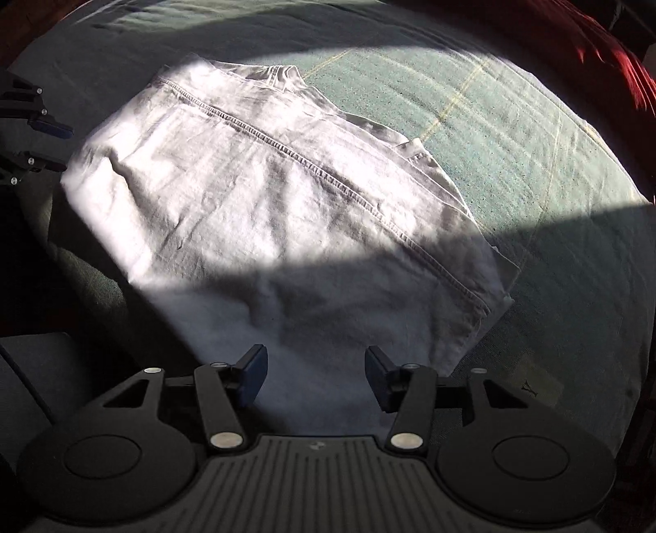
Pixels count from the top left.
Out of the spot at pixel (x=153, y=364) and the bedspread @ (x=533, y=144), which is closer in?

the spot at pixel (x=153, y=364)

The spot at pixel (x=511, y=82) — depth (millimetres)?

323 mm

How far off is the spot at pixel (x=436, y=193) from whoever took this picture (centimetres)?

26.3 cm

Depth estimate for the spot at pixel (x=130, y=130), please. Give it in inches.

11.3 in

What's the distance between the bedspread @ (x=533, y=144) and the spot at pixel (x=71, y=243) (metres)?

0.564 m

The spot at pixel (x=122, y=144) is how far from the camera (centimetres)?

28.1 cm

